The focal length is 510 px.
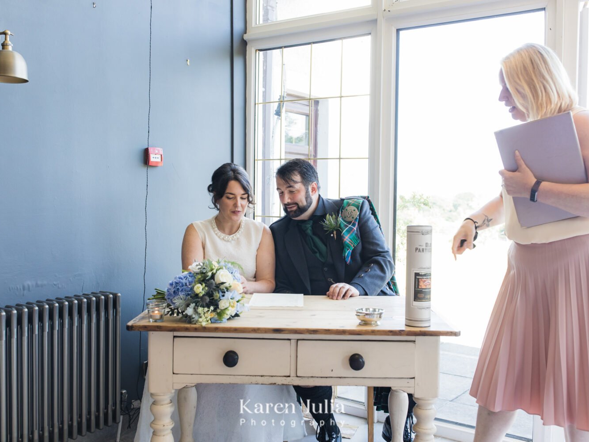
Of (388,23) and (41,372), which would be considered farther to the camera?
(388,23)

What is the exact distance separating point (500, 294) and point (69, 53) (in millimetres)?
1997

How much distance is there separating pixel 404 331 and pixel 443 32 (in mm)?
1907

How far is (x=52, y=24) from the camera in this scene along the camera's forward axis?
6.97 ft

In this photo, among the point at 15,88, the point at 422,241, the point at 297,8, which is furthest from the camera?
the point at 297,8

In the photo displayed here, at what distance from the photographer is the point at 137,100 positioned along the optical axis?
2581 millimetres

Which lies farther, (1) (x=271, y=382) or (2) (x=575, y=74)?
(2) (x=575, y=74)

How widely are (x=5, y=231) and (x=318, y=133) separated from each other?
71.5 inches

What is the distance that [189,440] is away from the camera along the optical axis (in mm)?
1834

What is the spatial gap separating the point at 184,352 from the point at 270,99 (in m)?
2.13

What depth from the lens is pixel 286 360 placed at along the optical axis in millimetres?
1549

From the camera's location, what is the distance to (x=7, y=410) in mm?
1898

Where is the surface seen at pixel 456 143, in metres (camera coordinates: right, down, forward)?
(0.86, -0.41, 2.72)

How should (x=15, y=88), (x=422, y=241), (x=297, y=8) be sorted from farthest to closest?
(x=297, y=8), (x=15, y=88), (x=422, y=241)

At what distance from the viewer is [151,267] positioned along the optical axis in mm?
2720

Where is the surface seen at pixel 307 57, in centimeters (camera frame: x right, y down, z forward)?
(8, -101, 316)

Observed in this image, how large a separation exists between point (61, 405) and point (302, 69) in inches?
88.9

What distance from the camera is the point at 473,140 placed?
2650 millimetres

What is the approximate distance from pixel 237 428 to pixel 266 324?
81cm

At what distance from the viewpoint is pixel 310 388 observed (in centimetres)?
227

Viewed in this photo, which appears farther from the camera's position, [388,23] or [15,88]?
[388,23]

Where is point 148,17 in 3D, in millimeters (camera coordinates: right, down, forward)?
(-767, -1069, 2661)

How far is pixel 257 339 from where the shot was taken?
60.9 inches
